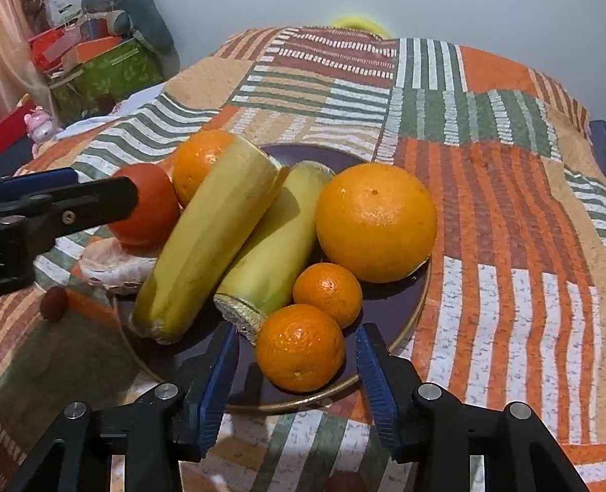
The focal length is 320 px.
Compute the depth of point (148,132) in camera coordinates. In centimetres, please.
31.5 centimetres.

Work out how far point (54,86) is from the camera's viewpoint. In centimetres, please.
103.8 centimetres.

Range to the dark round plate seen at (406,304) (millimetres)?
150 millimetres.

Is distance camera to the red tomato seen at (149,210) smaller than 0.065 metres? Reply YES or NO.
NO.

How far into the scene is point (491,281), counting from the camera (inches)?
6.6 inches.

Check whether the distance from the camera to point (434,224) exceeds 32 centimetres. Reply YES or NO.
NO.

